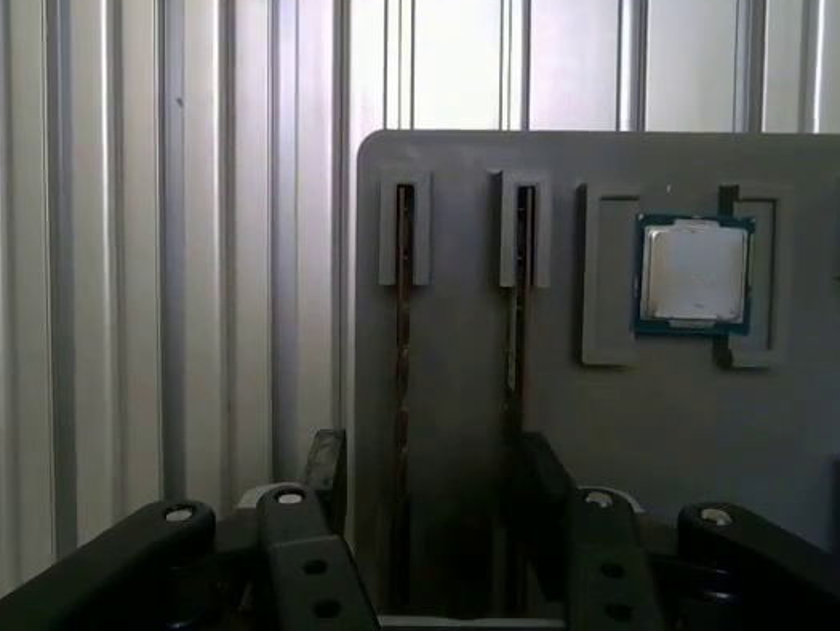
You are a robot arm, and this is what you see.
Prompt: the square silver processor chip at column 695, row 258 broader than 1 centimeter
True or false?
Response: True.

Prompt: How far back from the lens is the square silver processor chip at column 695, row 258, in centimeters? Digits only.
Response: 19.6

